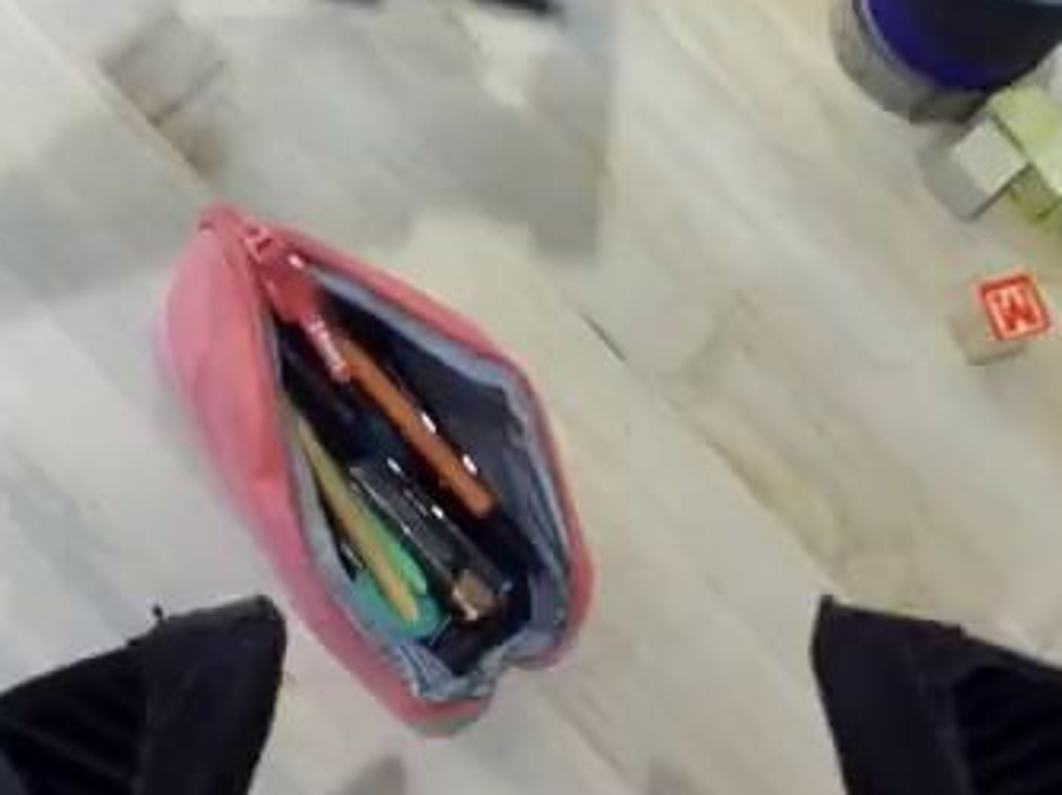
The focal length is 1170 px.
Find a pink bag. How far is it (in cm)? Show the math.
Position in the image: (220, 360)
Opposite edges: (264, 226), (504, 667)
Span in pixels = sqrt((504 - 264)^2 + (667 - 226)^2) = 502 px
Real span ≈ 19.6 cm
Distance = focal length * real span / span in pixels = 1170 * 19.6 / 502 = 45.7 cm
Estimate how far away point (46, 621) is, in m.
0.485
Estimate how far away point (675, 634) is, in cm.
52.3
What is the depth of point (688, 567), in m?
0.530
